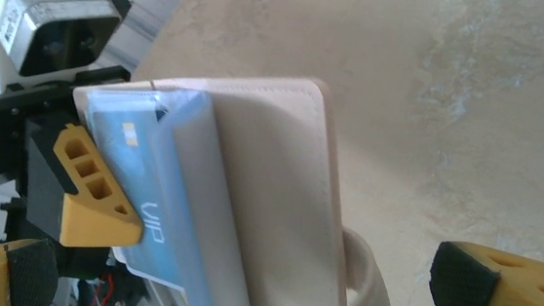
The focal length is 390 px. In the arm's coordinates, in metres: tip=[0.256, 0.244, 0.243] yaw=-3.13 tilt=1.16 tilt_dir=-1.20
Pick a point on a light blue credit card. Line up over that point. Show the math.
Light blue credit card: at (146, 200)
Spot straight below the gripper: (310, 277)
Error right in the image ≈ -0.082 m
Error up in the image ≈ 0.042 m
Image right, in the arm's axes = (cos(yaw), sin(yaw)) = (cos(-3.13), sin(-3.13)) = (-1.000, -0.012)
Image up, in the arm's axes = (-sin(yaw), cos(yaw)) = (0.012, -1.000)
Move = error right · image right + error up · image up = -0.082 · (-1.000, -0.012) + 0.042 · (0.012, -1.000) = (0.083, -0.041) m
Target = tip + move = (0.256, 0.244) + (0.083, -0.041) = (0.339, 0.203) m
Length of the move = √(0.083² + (-0.041)²) = 0.093 m
Already lined up (within 0.02 m)? 0.093 ≥ 0.02, so no
